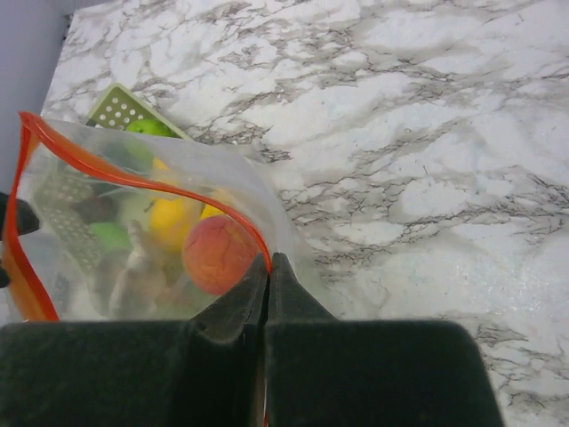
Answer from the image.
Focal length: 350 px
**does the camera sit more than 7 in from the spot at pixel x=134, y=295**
yes

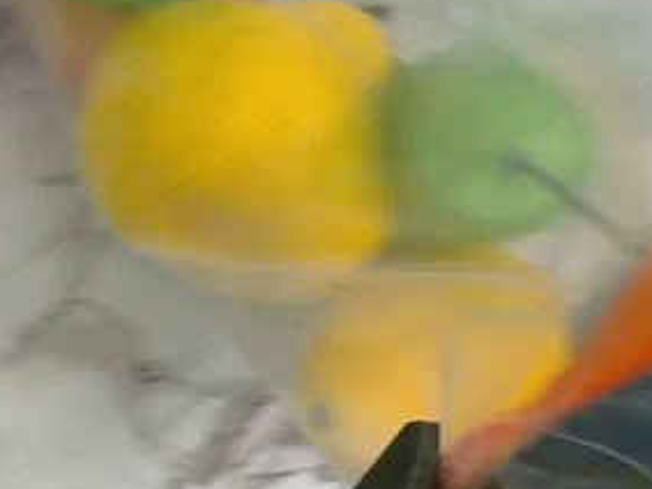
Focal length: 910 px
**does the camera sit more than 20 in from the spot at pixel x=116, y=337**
no

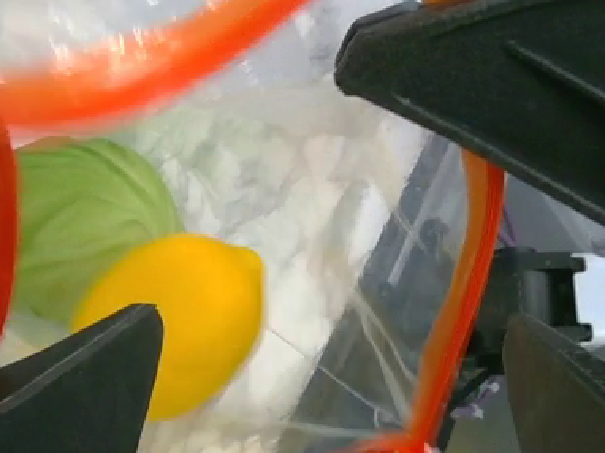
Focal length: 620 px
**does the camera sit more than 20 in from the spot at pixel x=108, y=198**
no

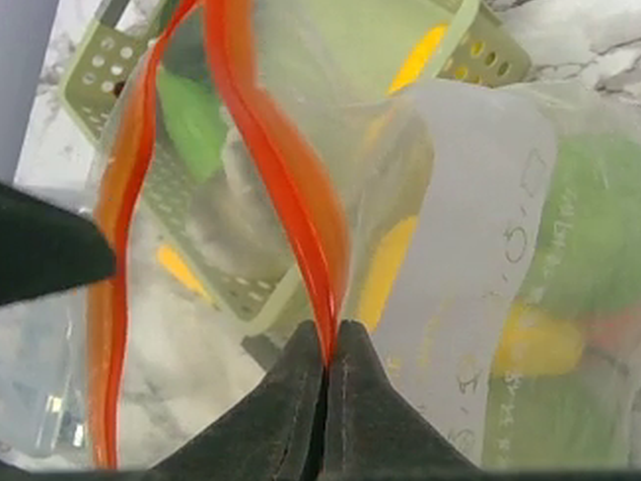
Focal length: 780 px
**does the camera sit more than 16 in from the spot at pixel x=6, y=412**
yes

